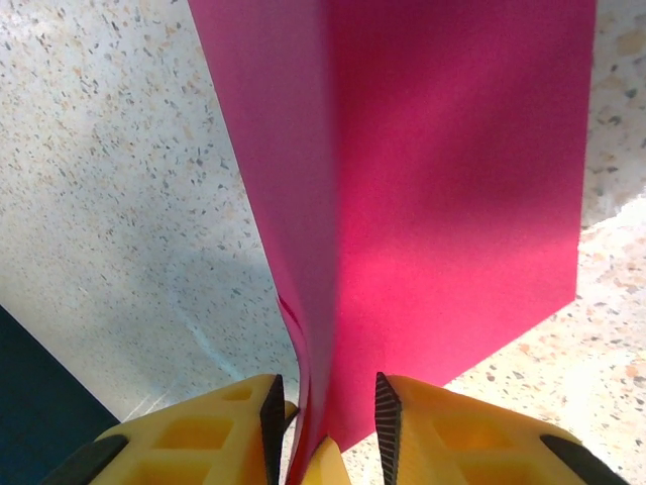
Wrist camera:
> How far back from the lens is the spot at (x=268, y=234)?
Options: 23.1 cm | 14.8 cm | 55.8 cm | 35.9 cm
14.8 cm
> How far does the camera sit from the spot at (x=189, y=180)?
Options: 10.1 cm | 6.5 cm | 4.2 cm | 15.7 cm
15.7 cm
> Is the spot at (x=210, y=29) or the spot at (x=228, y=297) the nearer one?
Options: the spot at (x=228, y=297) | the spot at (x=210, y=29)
the spot at (x=210, y=29)
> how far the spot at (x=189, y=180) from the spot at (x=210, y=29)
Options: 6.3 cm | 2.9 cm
6.3 cm
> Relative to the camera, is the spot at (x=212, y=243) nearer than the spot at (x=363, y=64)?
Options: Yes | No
No
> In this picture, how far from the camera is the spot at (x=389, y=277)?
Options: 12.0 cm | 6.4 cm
12.0 cm
